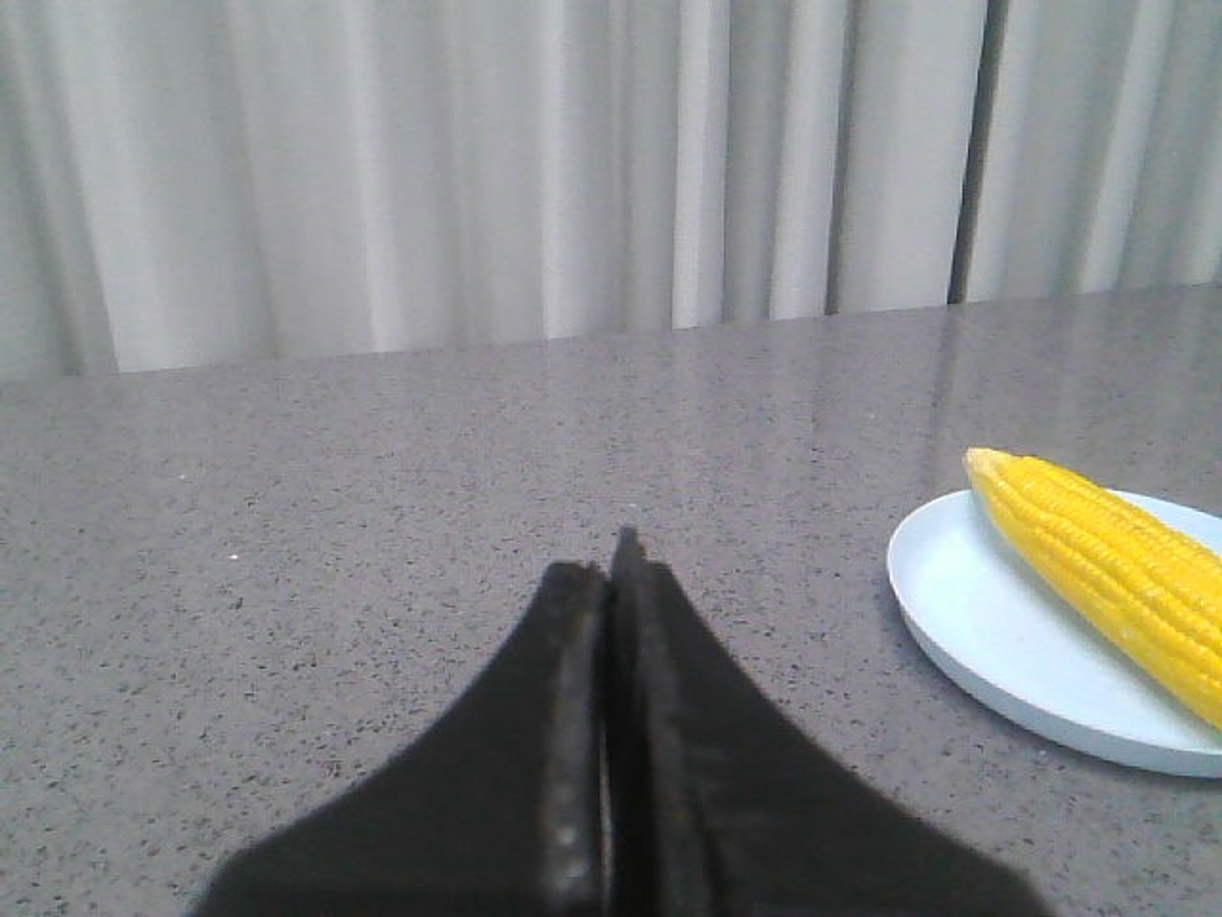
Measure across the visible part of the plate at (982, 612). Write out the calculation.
Real size ≈ 14.2 cm
Edges: (899, 525), (1153, 770)
Size in the image = sqrt((1153 - 899)^2 + (770 - 525)^2) = 353 px
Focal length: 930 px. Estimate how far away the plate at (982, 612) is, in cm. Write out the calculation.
Distance from the camera = focal length * real size / size in the image = 930 * 14.2 / 353 = 37.4 cm
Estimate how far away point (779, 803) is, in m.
0.07
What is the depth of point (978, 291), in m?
0.83
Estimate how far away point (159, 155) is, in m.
0.64
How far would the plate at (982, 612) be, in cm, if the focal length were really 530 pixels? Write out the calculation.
Distance from the camera = focal length * real size / size in the image = 530 * 14.2 / 353 = 21.3 cm
